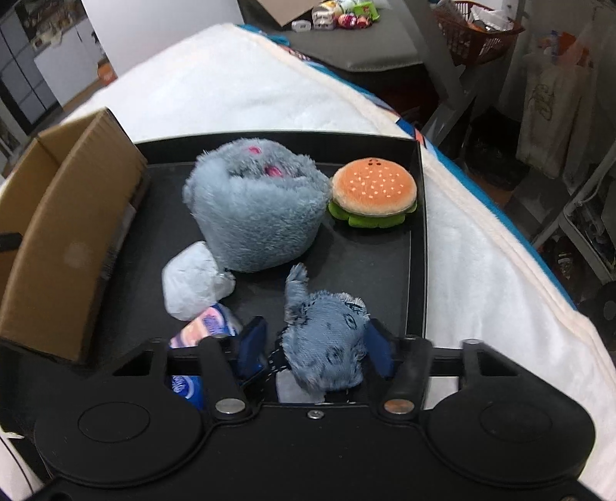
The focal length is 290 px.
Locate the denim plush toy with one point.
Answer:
(325,343)

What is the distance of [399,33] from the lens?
450 mm

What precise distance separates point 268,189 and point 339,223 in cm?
7.0

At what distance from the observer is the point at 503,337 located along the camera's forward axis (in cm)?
14.9

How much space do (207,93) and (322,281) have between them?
1.035ft

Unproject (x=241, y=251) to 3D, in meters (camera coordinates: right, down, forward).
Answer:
(-0.042, -0.002, 0.162)

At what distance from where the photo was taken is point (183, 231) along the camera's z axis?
220 millimetres

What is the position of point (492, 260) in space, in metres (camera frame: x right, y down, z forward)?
(0.122, 0.004, 0.172)

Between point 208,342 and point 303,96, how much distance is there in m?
0.273

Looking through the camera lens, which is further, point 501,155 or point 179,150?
point 501,155

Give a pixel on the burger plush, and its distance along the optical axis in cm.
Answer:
(374, 193), 17.9 cm

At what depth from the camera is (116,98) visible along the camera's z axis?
1.368 ft

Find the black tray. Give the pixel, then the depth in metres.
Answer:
(418,239), 0.174 metres

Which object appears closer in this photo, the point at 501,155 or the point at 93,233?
the point at 93,233

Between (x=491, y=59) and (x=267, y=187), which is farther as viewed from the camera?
(x=491, y=59)

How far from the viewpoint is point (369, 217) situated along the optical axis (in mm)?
185

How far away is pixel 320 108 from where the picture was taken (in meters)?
0.261

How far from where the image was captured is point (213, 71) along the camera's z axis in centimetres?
36.5

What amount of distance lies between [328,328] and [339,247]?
0.084 meters

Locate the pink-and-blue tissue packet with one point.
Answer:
(204, 332)

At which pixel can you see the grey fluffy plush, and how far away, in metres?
(254, 208), 0.150 metres

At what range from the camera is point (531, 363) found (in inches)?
5.32

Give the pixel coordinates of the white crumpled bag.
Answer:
(191, 281)
